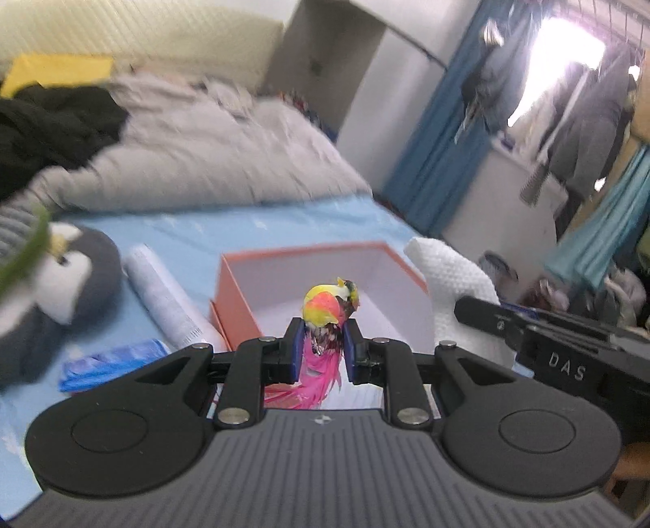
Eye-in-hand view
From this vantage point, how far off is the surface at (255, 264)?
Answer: The surface at (255, 264) sits about 0.40 m away.
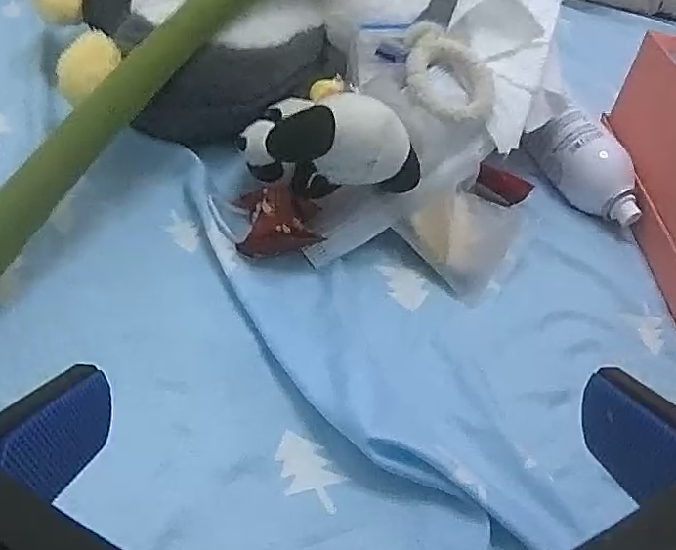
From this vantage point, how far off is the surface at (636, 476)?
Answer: The surface at (636, 476) sits about 0.12 m away.
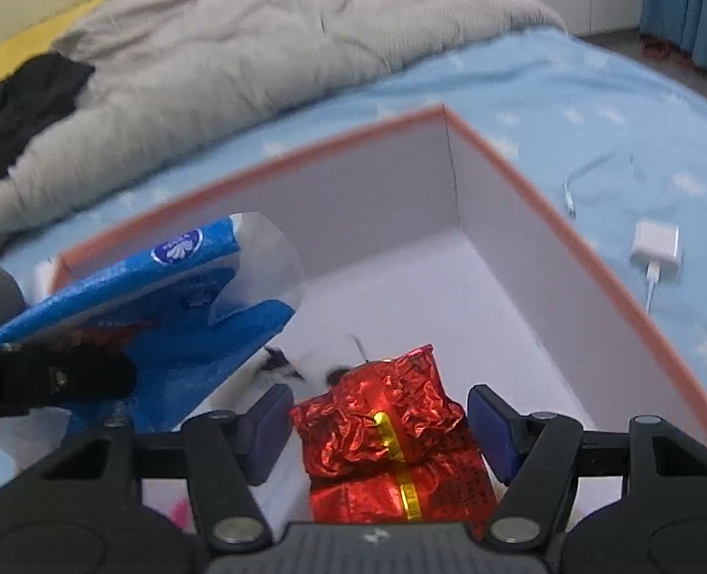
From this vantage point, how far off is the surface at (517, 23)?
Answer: The surface at (517, 23) sits about 0.66 m away.
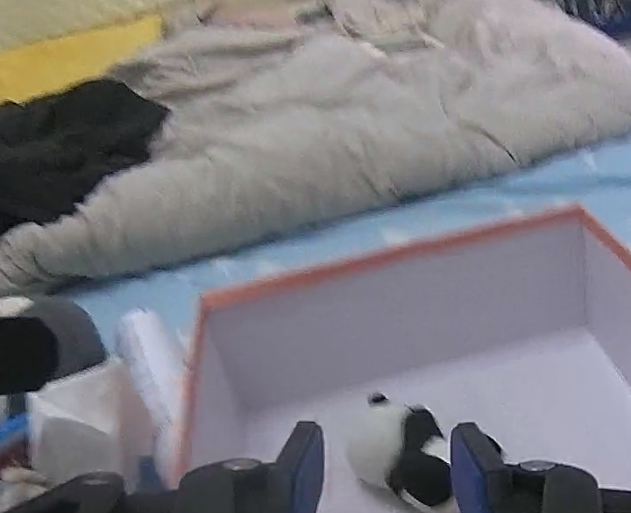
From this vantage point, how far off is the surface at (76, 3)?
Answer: The surface at (76, 3) sits about 1.84 m away.
